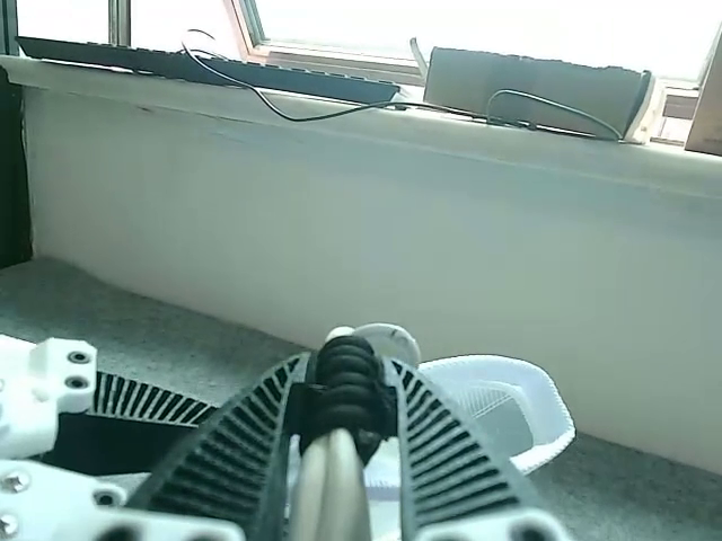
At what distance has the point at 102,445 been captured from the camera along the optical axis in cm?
14.9

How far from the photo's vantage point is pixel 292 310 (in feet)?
1.82

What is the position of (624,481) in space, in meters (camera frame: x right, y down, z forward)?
(0.208, 0.176, 0.424)

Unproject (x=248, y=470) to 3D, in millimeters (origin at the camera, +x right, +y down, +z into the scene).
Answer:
(-22, 34, 87)

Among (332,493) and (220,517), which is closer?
(220,517)

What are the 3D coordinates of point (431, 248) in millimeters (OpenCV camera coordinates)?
(54, -21, 483)

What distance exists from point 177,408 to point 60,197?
22.76 inches

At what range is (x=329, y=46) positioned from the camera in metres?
0.85

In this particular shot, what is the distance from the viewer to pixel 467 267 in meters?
0.48

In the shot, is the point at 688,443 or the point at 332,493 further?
the point at 688,443

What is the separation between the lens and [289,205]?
0.52 meters

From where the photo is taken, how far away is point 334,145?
0.48 metres

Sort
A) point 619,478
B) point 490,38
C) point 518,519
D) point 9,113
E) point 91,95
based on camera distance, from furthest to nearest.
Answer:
1. point 490,38
2. point 9,113
3. point 91,95
4. point 619,478
5. point 518,519

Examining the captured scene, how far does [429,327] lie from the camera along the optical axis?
0.51 m

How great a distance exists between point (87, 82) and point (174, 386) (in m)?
0.32

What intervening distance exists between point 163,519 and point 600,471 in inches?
17.57

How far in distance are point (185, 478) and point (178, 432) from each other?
8.5cm

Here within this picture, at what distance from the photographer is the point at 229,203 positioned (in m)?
0.54

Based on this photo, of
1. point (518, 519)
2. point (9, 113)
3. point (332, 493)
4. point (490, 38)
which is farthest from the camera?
point (490, 38)

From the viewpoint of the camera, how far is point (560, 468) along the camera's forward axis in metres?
0.43

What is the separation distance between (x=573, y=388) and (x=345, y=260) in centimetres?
25.0

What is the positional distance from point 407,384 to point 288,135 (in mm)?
418

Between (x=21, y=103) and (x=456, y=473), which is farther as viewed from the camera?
(x=21, y=103)
